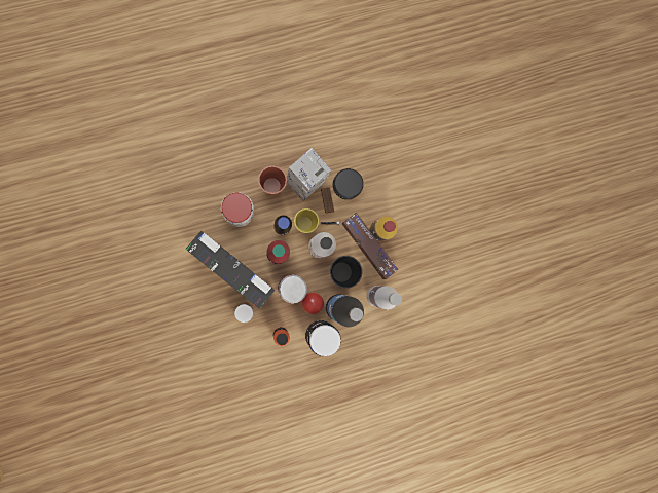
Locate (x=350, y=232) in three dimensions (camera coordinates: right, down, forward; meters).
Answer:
(0.059, -0.039, 1.554)

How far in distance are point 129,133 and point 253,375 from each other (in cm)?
74.9

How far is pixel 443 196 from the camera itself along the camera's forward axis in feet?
5.307

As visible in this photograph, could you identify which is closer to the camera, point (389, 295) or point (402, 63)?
point (389, 295)

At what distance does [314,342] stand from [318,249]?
0.786 ft

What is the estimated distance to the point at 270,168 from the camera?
4.843 ft

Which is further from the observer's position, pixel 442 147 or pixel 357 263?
pixel 442 147

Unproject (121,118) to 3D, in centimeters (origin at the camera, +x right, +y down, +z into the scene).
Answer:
(-56.9, -35.1, 152.4)

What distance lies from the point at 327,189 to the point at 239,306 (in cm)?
40.7

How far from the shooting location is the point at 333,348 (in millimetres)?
1425

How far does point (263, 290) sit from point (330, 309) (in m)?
0.185

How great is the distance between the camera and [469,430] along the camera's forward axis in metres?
1.588

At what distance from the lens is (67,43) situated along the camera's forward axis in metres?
1.519

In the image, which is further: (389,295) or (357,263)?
(357,263)

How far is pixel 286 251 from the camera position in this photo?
1.433 metres

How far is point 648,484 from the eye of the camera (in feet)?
5.383

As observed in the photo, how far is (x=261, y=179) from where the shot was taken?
1.495 metres
